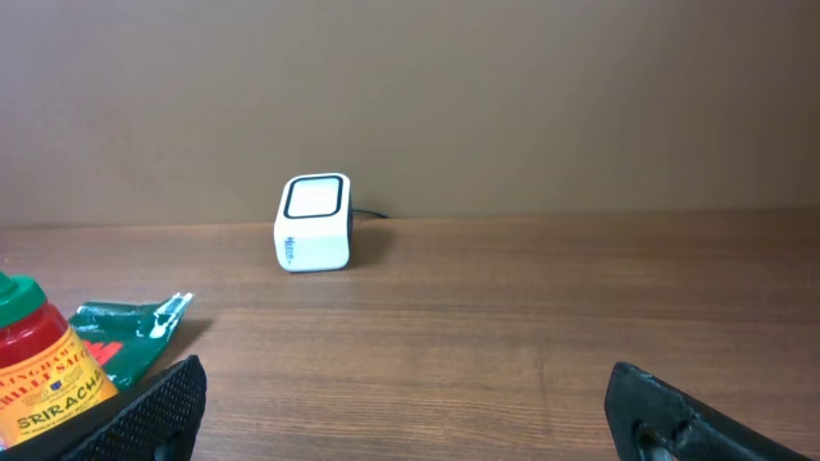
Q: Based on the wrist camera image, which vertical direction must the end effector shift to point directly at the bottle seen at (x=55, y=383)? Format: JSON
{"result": "down"}
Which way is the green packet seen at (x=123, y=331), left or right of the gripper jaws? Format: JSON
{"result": "left"}
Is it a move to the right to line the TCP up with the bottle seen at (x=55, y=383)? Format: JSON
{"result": false}
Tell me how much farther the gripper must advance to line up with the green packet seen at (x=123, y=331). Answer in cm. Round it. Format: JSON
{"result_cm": 25}
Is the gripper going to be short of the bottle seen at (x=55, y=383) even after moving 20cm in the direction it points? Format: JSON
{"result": false}
